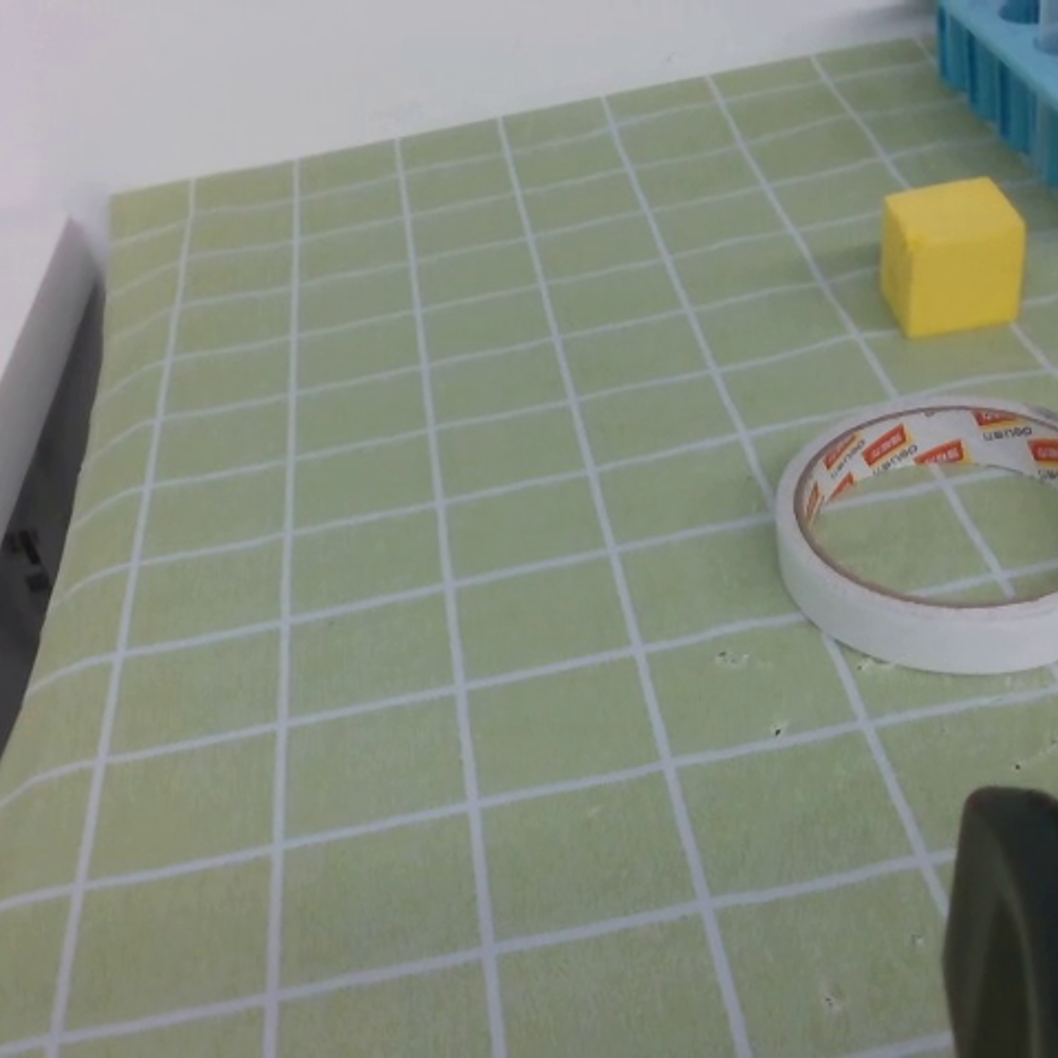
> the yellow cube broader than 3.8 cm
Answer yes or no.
yes
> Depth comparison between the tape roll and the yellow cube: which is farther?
the yellow cube
